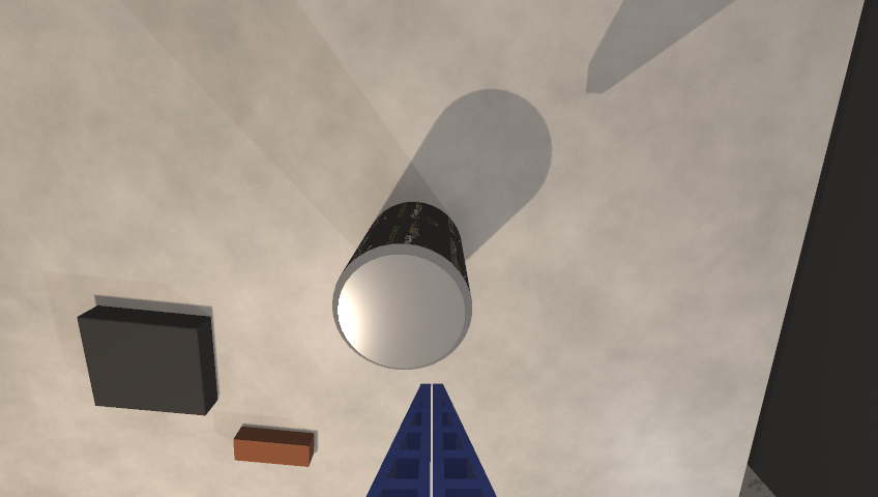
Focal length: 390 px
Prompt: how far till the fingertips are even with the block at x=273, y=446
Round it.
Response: 16 cm

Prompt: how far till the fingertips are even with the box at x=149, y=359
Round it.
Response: 15 cm

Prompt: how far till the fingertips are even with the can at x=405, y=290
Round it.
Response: 6 cm

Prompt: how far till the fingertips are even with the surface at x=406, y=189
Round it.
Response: 17 cm

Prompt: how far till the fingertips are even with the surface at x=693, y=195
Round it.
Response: 16 cm

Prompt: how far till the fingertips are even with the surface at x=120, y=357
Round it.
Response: 15 cm

